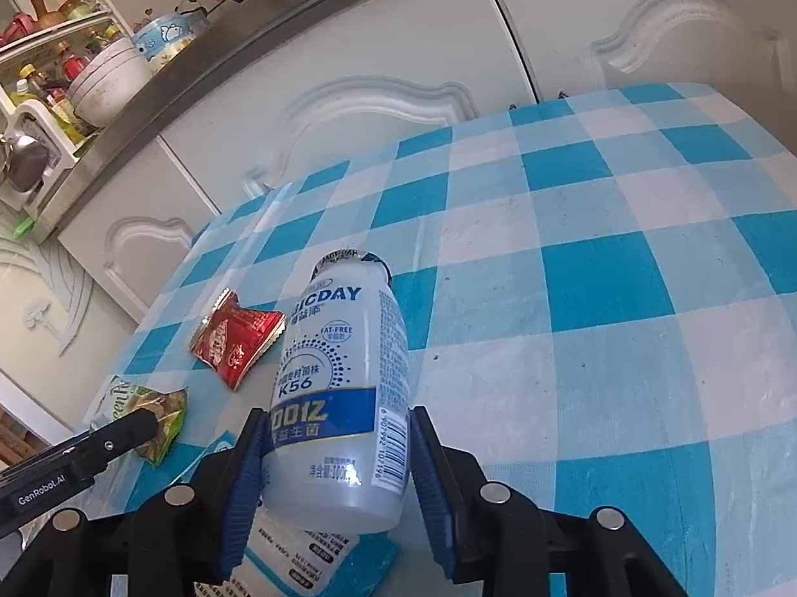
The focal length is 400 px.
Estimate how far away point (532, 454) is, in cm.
11.9
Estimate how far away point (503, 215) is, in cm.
21.2
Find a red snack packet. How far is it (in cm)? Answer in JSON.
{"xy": [231, 339], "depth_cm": 23.4}
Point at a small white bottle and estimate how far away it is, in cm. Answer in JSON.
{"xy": [334, 470], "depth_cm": 8.8}
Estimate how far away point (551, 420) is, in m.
0.123
